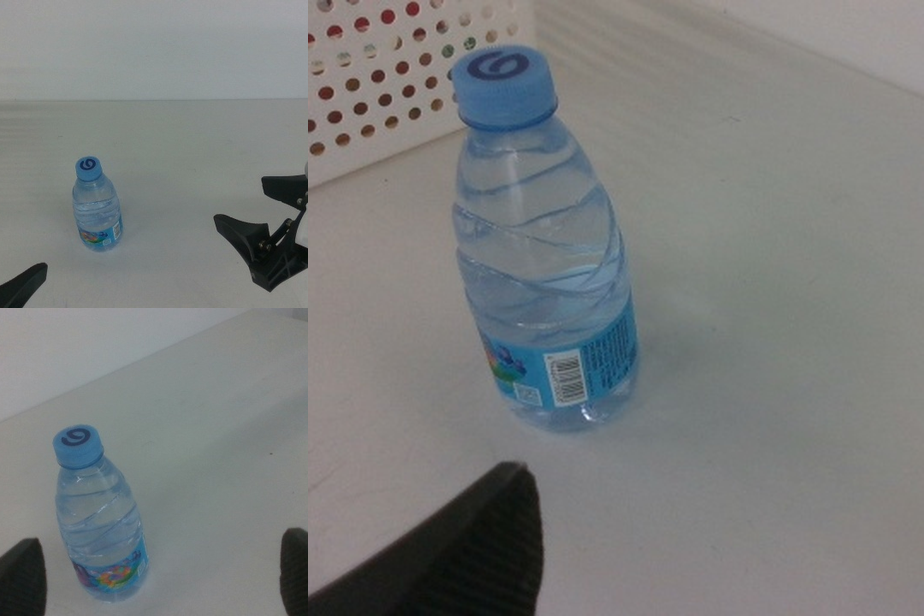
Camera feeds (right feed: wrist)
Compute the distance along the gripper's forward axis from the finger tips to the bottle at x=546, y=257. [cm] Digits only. 17.0
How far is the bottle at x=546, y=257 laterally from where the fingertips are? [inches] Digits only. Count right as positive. -2.9
